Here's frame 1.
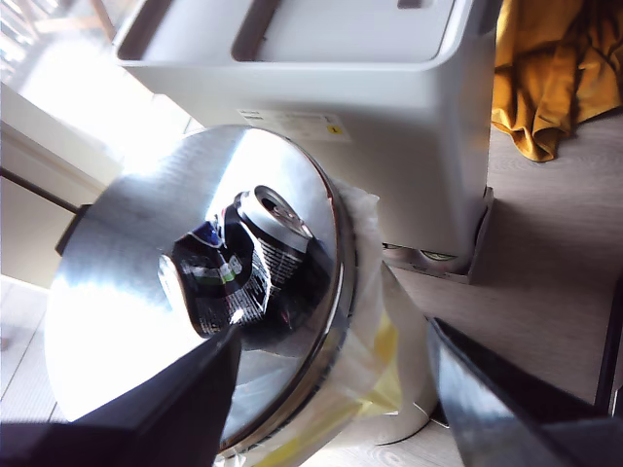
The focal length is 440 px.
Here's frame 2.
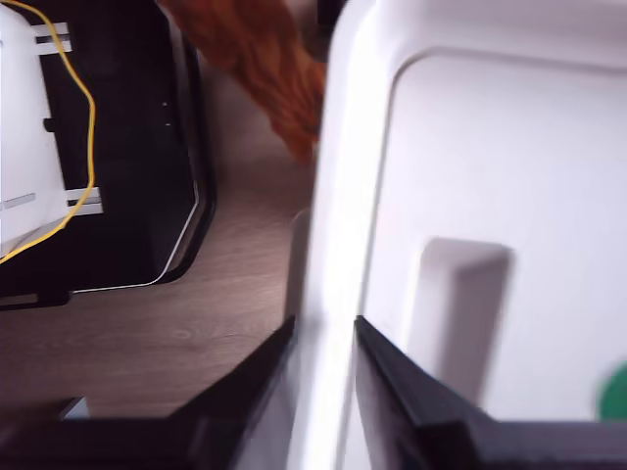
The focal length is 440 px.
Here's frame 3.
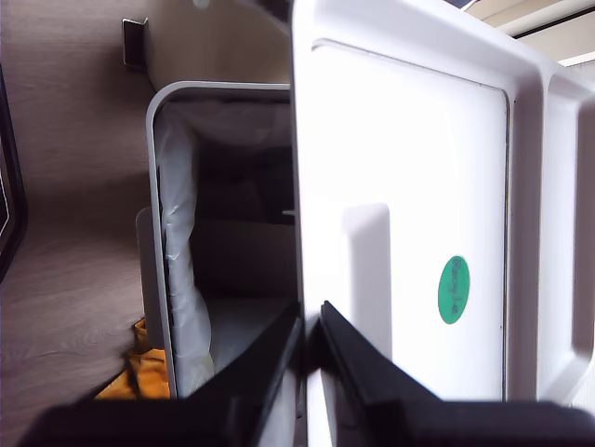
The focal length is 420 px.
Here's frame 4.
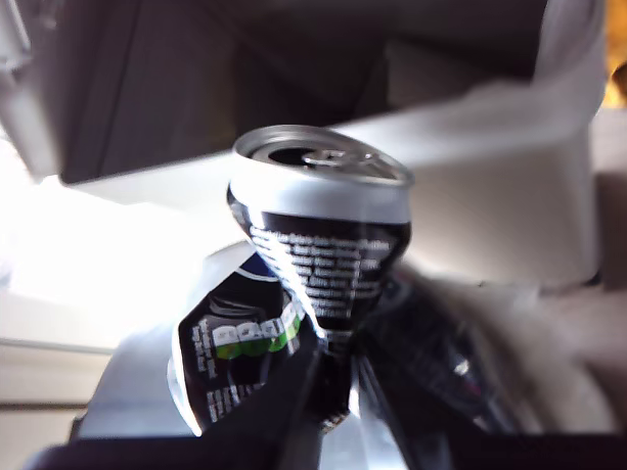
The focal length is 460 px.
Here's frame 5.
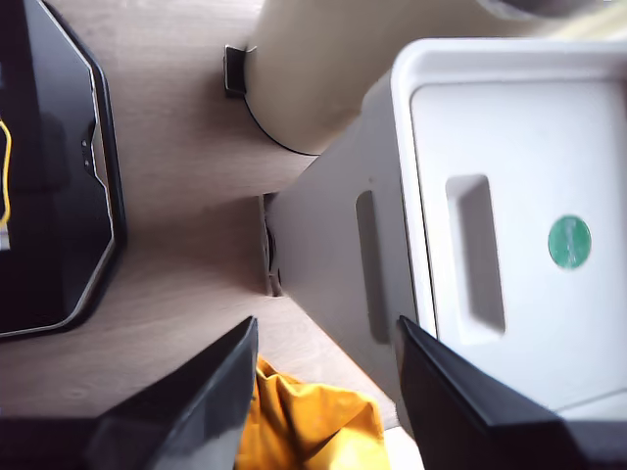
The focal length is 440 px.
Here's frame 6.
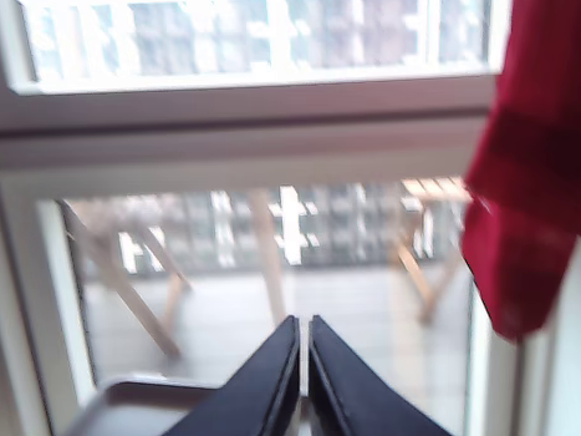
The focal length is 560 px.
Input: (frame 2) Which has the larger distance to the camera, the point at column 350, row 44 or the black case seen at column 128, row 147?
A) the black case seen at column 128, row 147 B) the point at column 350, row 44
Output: A) the black case seen at column 128, row 147
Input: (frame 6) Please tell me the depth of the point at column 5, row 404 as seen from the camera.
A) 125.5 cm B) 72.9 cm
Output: B) 72.9 cm
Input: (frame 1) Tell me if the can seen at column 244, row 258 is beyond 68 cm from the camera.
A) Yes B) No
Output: B) No
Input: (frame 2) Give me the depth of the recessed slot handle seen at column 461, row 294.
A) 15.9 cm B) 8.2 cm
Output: A) 15.9 cm
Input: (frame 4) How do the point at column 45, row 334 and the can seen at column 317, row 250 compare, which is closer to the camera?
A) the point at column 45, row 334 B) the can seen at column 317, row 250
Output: B) the can seen at column 317, row 250
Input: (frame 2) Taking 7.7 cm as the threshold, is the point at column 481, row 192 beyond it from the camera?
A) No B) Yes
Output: B) Yes
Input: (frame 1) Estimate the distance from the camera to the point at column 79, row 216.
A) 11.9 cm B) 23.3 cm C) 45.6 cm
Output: C) 45.6 cm
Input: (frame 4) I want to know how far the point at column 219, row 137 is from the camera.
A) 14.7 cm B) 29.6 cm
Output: B) 29.6 cm
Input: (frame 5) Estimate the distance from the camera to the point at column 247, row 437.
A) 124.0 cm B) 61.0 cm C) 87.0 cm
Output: C) 87.0 cm
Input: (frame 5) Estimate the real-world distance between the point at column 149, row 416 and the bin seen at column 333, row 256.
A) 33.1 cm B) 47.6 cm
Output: A) 33.1 cm
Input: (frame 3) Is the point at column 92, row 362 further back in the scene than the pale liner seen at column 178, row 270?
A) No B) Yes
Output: B) Yes
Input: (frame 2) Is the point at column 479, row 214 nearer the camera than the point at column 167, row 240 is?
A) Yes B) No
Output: A) Yes
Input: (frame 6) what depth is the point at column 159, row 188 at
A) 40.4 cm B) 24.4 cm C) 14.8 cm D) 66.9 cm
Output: D) 66.9 cm
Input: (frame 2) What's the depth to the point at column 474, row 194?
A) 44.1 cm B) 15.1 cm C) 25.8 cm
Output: B) 15.1 cm
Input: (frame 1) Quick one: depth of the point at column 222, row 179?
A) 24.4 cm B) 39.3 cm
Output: B) 39.3 cm
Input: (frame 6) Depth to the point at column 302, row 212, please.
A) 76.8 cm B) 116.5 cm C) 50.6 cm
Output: A) 76.8 cm
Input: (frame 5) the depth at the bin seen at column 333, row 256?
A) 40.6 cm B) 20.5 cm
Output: A) 40.6 cm
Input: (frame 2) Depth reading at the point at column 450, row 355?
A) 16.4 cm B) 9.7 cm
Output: A) 16.4 cm
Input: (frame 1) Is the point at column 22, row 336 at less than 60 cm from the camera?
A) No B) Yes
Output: A) No
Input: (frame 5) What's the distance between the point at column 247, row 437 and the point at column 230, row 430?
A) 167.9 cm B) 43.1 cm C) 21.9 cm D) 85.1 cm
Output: D) 85.1 cm
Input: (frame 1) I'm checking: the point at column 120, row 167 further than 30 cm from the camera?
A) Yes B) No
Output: A) Yes
